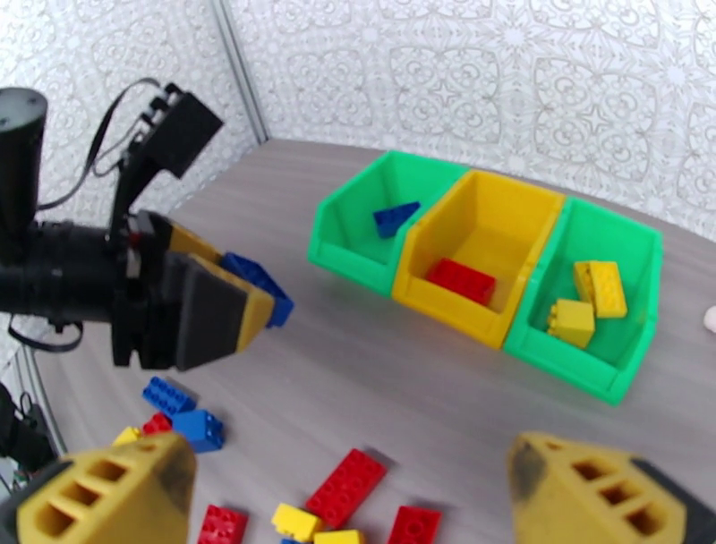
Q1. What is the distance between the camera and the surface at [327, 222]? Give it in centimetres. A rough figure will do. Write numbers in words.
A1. forty-three centimetres

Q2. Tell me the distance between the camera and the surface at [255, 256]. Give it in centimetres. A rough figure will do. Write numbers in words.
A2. fifty-one centimetres

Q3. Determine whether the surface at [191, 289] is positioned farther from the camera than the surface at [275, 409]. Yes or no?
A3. no

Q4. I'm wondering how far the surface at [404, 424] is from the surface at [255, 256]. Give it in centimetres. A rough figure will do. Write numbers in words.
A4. thirty-one centimetres

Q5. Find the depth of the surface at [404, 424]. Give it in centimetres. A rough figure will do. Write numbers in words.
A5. thirty centimetres

